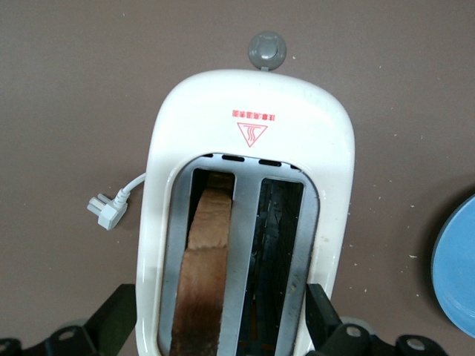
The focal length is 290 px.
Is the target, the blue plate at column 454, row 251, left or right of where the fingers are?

Right, that's it.

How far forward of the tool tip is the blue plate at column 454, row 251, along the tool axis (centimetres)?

Around 16.1 cm forward.

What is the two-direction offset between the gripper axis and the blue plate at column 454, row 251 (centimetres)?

Shift 25.6 cm right and 3.3 cm down.

